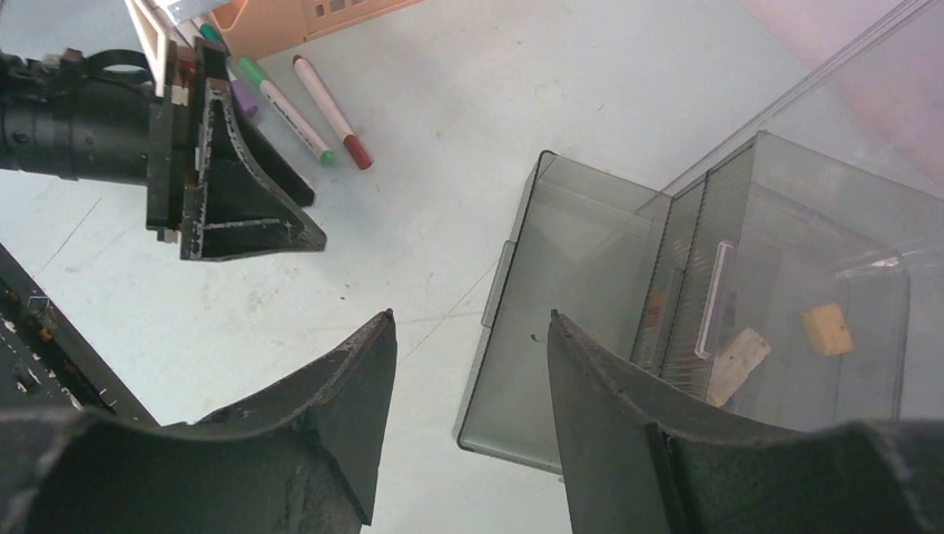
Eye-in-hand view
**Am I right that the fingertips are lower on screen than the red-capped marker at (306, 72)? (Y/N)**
Y.

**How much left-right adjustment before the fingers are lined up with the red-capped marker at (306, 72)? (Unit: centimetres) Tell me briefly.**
For the red-capped marker at (306, 72): 14.7 cm left.

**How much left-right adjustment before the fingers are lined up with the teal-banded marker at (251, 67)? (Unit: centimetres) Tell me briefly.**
For the teal-banded marker at (251, 67): 19.4 cm left.

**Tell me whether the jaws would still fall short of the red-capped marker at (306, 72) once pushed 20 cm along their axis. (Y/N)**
Y

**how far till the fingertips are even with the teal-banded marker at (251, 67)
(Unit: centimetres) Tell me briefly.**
31.7 cm ahead.

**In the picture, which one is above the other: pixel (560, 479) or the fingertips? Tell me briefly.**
In the picture, the fingertips are above pixel (560, 479).

